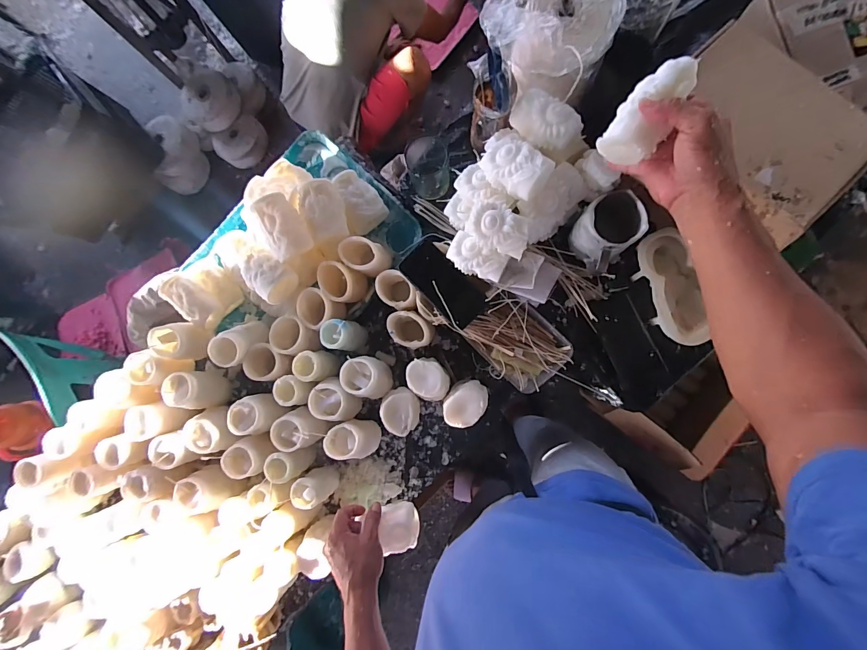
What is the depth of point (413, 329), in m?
0.649
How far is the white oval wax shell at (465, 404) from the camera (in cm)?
64.0
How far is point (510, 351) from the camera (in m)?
0.615
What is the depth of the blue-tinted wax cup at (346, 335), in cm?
68.4
